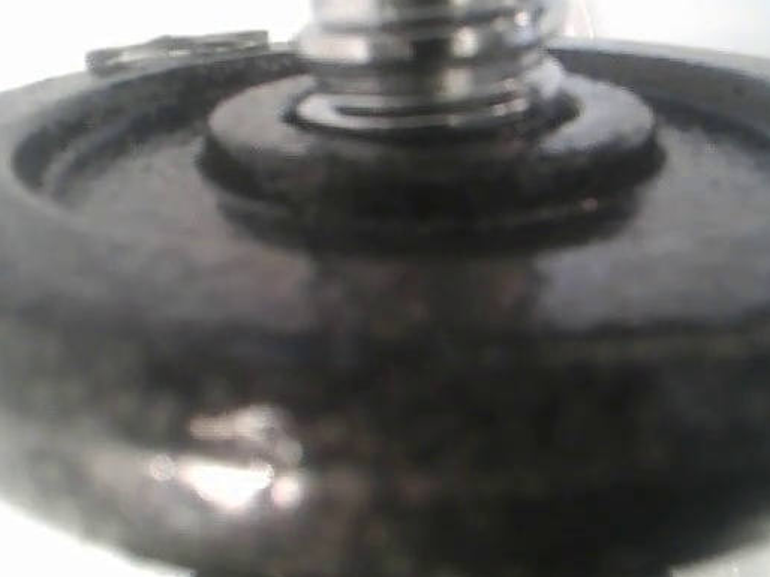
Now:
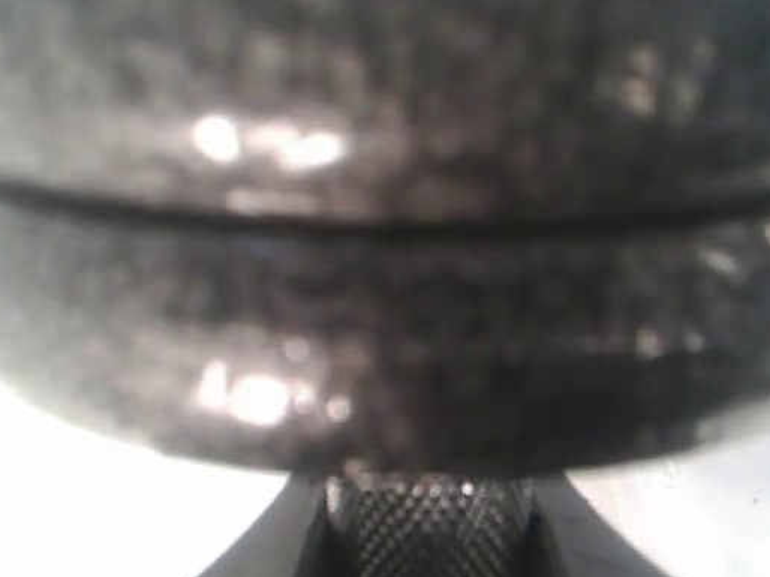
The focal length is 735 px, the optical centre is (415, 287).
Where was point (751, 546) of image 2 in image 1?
out of view
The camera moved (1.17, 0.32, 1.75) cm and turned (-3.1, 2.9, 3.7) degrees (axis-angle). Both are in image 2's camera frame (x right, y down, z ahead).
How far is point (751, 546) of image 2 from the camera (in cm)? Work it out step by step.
In image 1: out of view, so can't triangulate
Depth by eye ≈ 18.8 cm
